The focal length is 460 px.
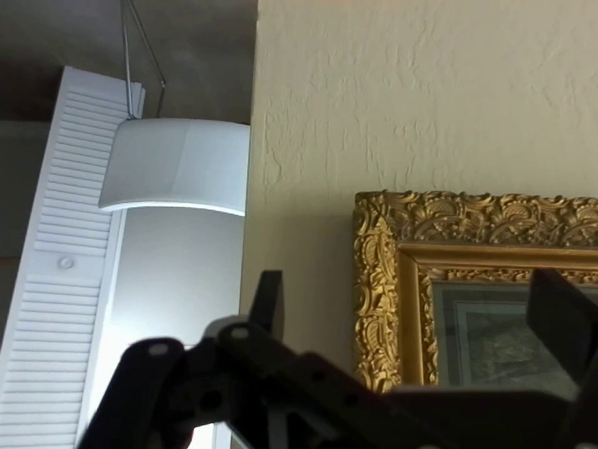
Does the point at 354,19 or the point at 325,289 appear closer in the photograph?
the point at 325,289

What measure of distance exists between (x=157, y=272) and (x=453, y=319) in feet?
5.658

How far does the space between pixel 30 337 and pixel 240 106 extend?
1294 millimetres

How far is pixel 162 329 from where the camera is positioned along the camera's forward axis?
6.105 ft

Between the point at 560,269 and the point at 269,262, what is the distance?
232 mm

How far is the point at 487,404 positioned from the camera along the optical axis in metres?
0.090

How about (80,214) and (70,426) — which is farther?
(80,214)

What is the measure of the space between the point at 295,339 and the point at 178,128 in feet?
4.020

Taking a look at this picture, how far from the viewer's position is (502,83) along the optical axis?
43.6cm

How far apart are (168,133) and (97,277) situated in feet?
2.261

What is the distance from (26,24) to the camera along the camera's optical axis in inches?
68.54

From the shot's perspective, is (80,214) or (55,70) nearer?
(80,214)

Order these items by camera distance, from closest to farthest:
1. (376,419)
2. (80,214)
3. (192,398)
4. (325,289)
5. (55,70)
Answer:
(376,419), (192,398), (325,289), (80,214), (55,70)

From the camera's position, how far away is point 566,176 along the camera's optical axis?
0.400 m

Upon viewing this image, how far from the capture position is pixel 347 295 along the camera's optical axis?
0.369 m

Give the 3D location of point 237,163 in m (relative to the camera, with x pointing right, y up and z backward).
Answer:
(-0.184, 0.186, -1.394)

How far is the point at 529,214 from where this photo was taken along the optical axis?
13.32 inches

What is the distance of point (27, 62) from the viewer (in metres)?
1.954

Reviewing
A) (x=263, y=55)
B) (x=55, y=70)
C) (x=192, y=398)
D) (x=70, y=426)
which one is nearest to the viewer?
(x=192, y=398)

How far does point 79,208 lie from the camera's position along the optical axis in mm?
1830

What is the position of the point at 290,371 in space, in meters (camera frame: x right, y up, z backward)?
(-0.002, -0.030, -0.092)

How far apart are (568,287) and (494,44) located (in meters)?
0.393

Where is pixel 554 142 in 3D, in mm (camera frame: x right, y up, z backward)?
(237, 76, -412)
